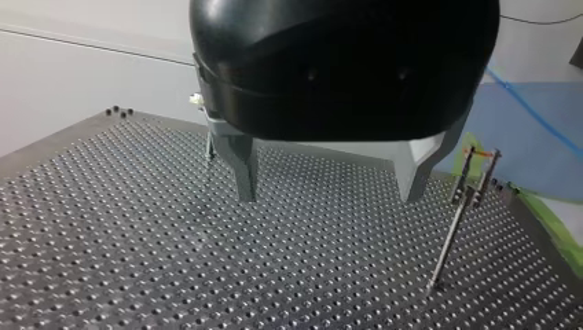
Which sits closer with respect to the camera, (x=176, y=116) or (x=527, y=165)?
(x=527, y=165)

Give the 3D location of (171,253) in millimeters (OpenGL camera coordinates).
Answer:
(-134, -81, -448)

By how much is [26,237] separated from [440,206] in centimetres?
56.6

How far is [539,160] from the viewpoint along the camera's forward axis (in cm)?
101.6

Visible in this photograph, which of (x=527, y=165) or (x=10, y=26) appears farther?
(x=10, y=26)

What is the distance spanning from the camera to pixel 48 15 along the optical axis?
54.73 inches

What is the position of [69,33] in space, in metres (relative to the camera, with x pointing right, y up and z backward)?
(-0.721, 0.459, -1.333)

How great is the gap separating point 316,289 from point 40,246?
28.3 centimetres

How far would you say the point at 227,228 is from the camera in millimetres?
511

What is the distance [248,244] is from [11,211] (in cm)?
26.7

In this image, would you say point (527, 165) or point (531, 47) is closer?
point (527, 165)

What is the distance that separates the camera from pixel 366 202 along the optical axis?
64.5 centimetres

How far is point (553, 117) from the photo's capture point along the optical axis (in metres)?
1.092

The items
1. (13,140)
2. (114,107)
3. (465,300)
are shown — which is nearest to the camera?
(465,300)

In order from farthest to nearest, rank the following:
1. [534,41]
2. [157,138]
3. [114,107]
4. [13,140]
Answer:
[13,140], [534,41], [114,107], [157,138]

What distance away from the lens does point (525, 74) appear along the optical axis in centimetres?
134.0

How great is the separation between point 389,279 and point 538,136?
80.5cm

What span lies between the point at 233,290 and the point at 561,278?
1.371 ft

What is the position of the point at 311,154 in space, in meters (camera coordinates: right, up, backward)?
(0.029, 0.045, -0.801)

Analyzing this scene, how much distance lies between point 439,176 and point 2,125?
56.65 inches

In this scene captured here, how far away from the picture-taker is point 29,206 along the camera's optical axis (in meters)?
0.484

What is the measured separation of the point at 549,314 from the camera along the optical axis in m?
0.460

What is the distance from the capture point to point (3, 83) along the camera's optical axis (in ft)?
4.491
